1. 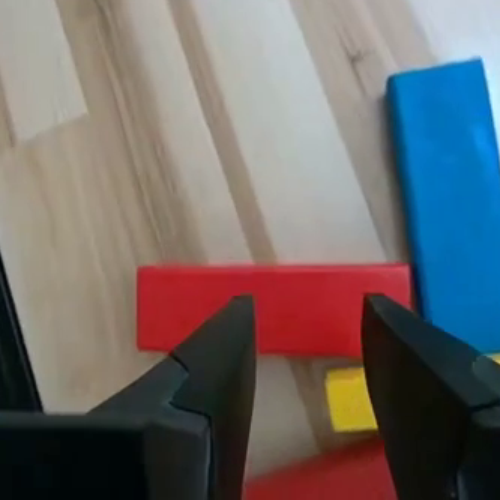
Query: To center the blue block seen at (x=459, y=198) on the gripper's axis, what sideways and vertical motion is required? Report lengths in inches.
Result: right 1.9 inches and up 0.5 inches
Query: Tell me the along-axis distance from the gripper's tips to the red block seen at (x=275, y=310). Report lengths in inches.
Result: 1.6 inches
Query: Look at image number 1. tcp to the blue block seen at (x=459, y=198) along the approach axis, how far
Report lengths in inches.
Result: 1.8 inches
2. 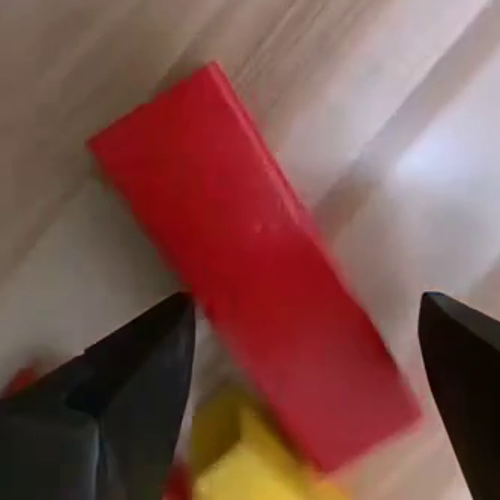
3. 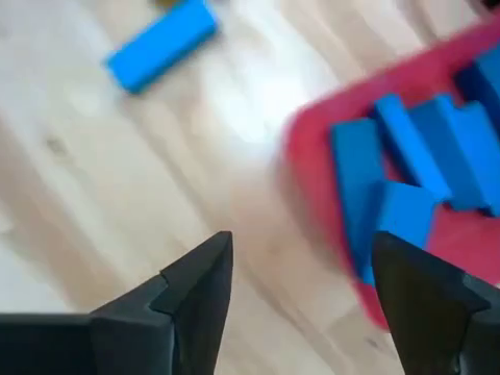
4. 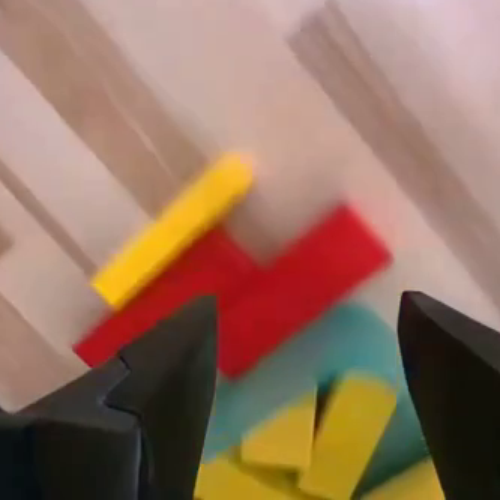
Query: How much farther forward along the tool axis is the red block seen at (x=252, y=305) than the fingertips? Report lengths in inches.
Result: 3.3 inches
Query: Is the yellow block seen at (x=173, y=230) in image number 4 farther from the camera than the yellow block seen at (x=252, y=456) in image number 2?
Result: yes
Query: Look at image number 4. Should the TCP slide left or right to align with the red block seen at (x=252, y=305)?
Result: left
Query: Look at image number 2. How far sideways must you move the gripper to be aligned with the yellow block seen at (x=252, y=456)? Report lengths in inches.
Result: left 0.5 inches
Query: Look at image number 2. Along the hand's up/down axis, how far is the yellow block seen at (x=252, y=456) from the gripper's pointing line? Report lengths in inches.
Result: down 0.8 inches
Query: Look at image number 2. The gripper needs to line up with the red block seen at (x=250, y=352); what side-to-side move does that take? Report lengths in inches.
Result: left 0.5 inches
